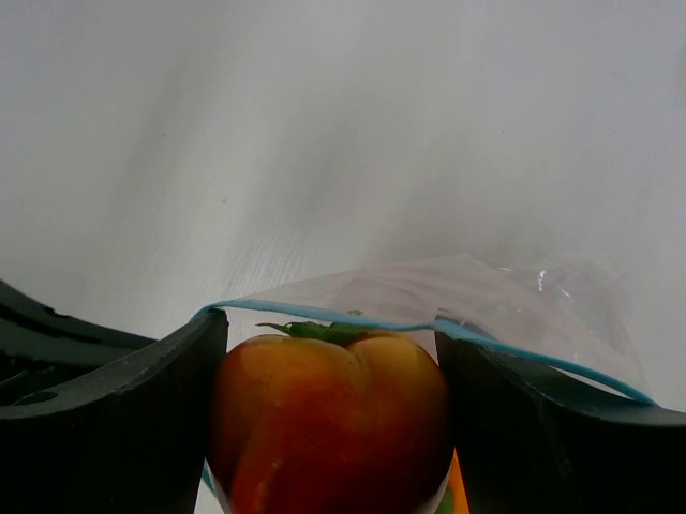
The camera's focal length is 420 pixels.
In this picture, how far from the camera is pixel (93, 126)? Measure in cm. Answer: Around 38.5 cm.
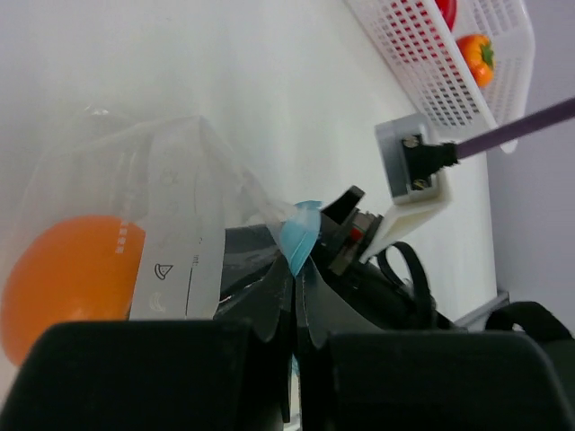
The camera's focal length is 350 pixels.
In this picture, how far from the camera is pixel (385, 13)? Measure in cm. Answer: Around 39.6 cm.
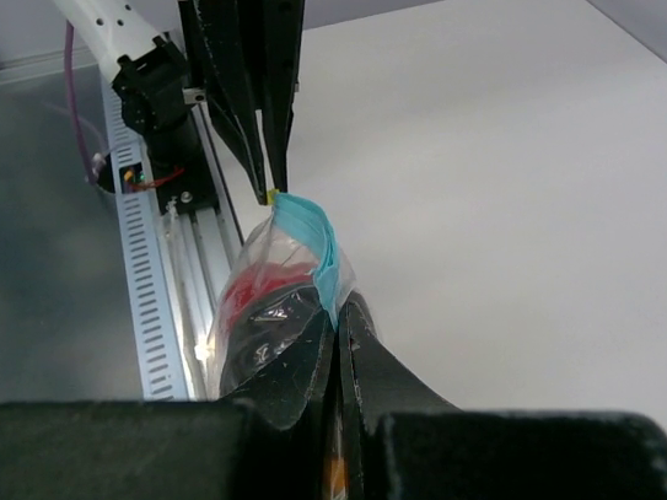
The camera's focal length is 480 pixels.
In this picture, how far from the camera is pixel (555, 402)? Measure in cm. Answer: Around 43.8 cm.
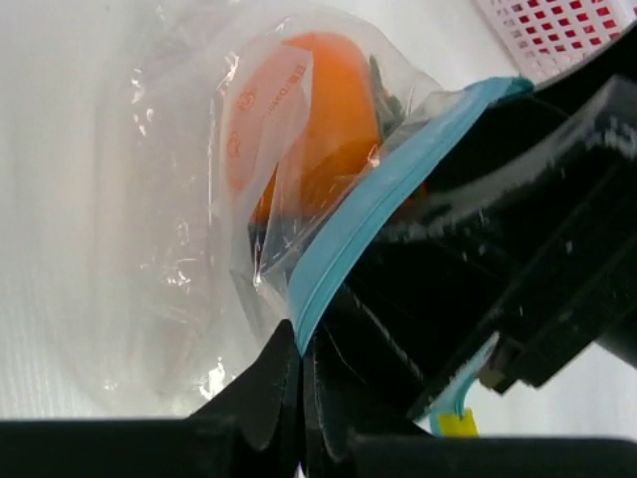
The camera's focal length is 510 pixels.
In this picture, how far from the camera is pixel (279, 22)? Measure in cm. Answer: Around 29.2 cm.
